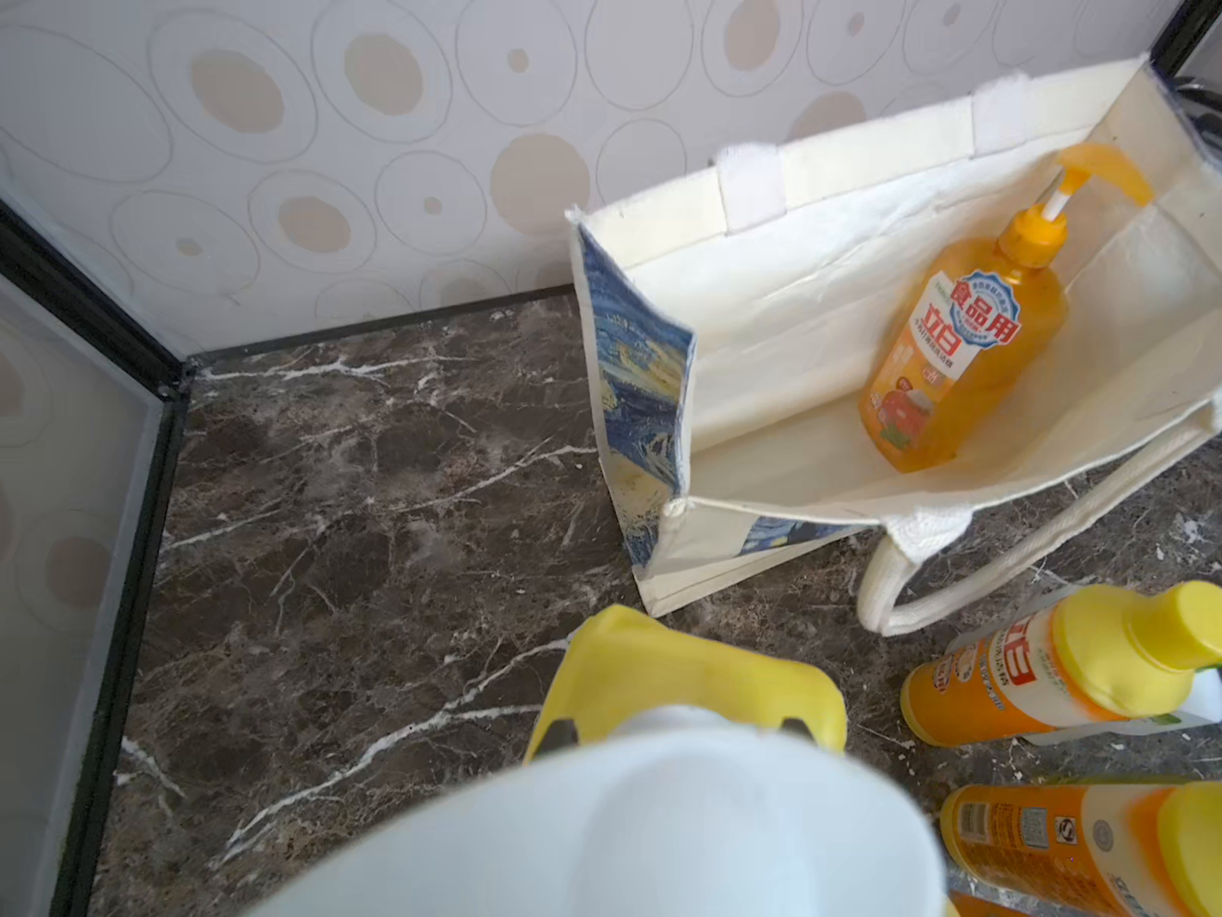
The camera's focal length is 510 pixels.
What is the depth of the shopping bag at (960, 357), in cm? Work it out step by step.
Real span ≈ 26.5 cm
Edge pixels: (897, 115), (1016, 573)
Span in pixels = sqrt((1016 - 897)^2 + (573 - 115)^2) = 473 px
Distance from the camera = focal length * real span / span in pixels = 510 * 26.5 / 473 = 28.6 cm
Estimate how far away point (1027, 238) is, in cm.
32.9
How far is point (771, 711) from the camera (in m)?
0.114
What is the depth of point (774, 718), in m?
0.113
